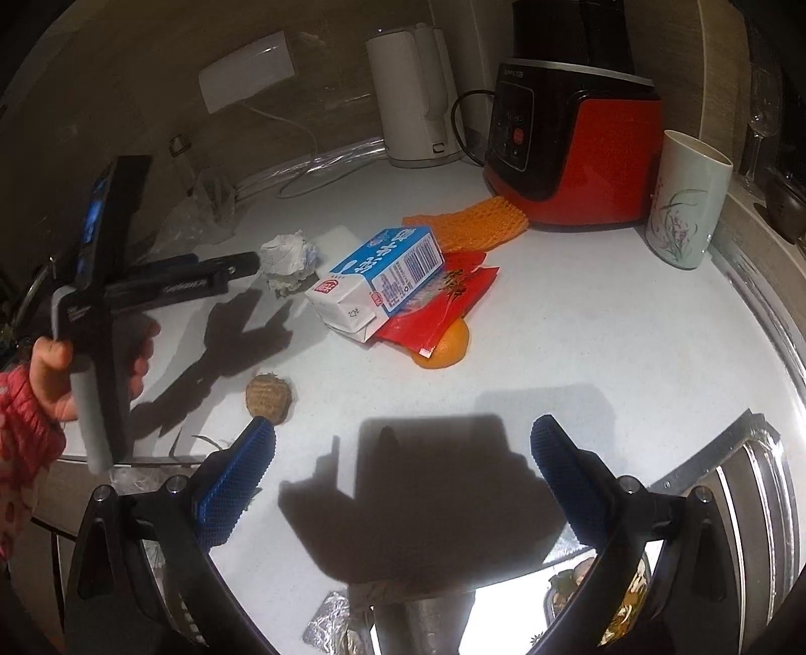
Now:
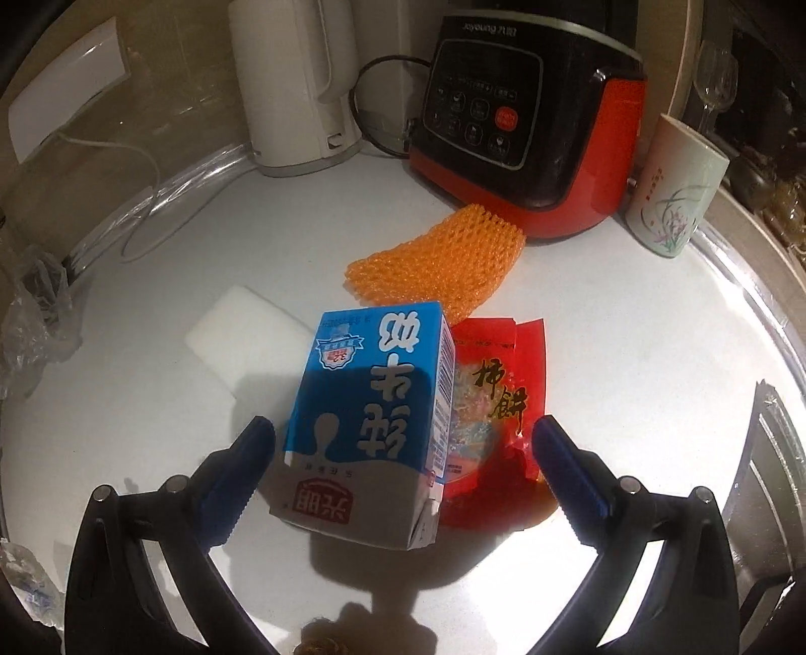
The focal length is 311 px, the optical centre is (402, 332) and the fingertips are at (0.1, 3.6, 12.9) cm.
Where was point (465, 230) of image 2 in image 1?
[487, 211]
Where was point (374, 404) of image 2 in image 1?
[372, 257]
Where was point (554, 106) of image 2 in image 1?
[541, 125]
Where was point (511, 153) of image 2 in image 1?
[520, 160]
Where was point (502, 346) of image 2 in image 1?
[467, 266]
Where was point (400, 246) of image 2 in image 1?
[441, 215]
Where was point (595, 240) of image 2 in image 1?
[600, 238]
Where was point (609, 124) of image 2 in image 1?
[593, 136]
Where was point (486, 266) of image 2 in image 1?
[489, 232]
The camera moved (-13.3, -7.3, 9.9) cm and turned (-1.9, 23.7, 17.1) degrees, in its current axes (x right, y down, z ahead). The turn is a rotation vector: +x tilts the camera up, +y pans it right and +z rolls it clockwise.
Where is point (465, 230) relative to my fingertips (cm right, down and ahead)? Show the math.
Match in image 1: (487, 211)
Lens distortion: small
With the camera's turn undone = (487, 211) rotated by (1.9, -23.7, -17.1) degrees = (317, 199)
Shift in x = 317 - 465 = -148 px
Pixels from centre = 317 - 402 = -85 px
Depth = (focal length × move right - pixels from centre × move ahead) / shift = (311 × (-13.3) - (-85) × 9.9) / (-148) = (-4136.3 - (-841.5)) / (-148) = -3294.8 / (-148) = 22.3 cm
Right of the camera ≈ 4.8 cm
Down from the camera ≈ -7.7 cm
Offset = (right, down, depth) - fingertips = (4.8, -7.7, 22.3) - (0.1, 3.6, 12.9) = (4.7, -11.3, 9.4) cm
Would closing now pinch that exact spot? no
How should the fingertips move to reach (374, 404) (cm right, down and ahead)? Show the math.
Match in image 1: (372, 257)
Lens distortion: small
With the camera's turn undone = (372, 257) rotated by (1.9, -23.7, -17.1) degrees = (201, 269)
Shift in x = 201 - 374 = -173 px
Pixels from centre = 201 - 402 = -201 px
Depth = (focal length × move right - pixels from centre × move ahead) / shift = (311 × (-13.3) - (-201) × 9.9) / (-173) = (-4136.3 - (-1989.9)) / (-173) = -2146.4 / (-173) = 12.4 cm
Right of the camera = (x - centre x) × depth / focal length = (374 - 402) × 12.4 / 311 = -1.1 cm
Down from the camera = (y - centre y) × depth / focal length = (404 - 332) × 12.4 / 311 = 2.9 cm
Offset = (right, down, depth) - fingertips = (-1.1, 2.9, 12.4) - (0.1, 3.6, 12.9) = (-1.2, -0.7, -0.5) cm
Would closing now pinch that exact spot? yes
